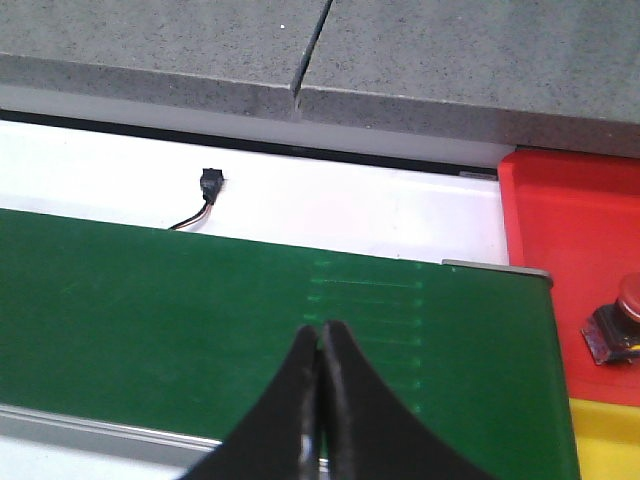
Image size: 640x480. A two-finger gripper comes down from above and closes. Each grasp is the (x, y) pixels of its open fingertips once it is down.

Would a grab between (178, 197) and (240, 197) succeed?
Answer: No

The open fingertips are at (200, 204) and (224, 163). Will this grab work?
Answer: No

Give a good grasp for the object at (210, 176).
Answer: [[194, 180], [229, 189]]

